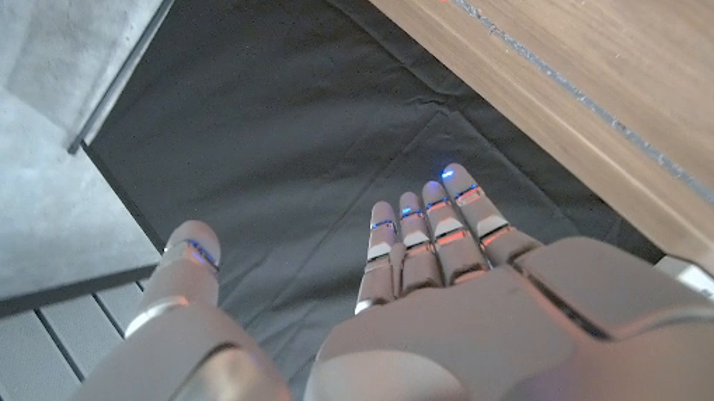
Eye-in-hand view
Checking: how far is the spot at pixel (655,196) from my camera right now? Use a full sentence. Judging by eye, the spot at pixel (655,196) is 37.8 cm from the camera.
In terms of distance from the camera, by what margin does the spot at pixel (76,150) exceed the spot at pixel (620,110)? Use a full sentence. Along the depth axis, the spot at pixel (76,150) lies beyond the spot at pixel (620,110) by 78.6 cm.
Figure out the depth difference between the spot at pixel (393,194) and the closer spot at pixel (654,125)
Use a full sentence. In this image, the spot at pixel (393,194) is behind the spot at pixel (654,125) by roughly 41.3 cm.
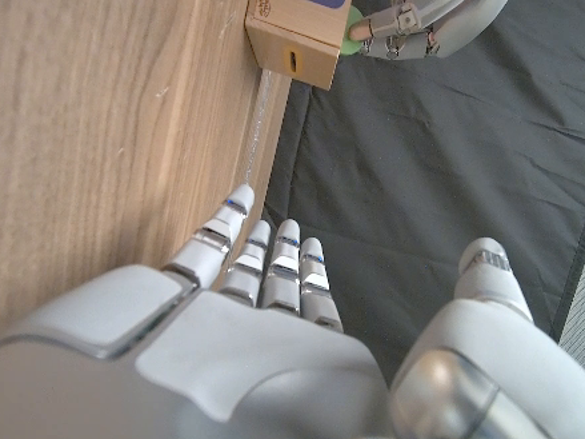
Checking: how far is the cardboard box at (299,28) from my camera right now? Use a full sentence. Judging by eye, the cardboard box at (299,28) is 27.9 cm from the camera.
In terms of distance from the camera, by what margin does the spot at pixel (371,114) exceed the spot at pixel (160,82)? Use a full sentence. Along the depth axis, the spot at pixel (371,114) lies beyond the spot at pixel (160,82) by 52.7 cm.
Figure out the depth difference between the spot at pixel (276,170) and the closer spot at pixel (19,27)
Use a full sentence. In this image, the spot at pixel (276,170) is behind the spot at pixel (19,27) by roughly 60.4 cm.
